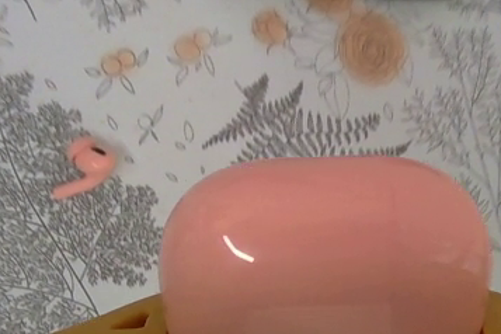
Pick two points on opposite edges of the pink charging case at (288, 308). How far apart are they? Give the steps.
Actual size ~ 4.2 cm
Endpoints: (164, 308), (483, 308)
Size in the image = 483 - 164 = 319 px
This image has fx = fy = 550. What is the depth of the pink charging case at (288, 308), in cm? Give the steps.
Depth = focal length * actual size / size in the image = 550 * 4.2 / 319 = 7.2 cm
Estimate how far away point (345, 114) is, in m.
0.295
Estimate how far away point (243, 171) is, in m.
0.075
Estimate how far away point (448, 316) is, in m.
0.071
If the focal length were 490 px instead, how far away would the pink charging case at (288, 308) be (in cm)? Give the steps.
Depth = focal length * actual size / size in the image = 490 * 4.2 / 319 = 6.5 cm
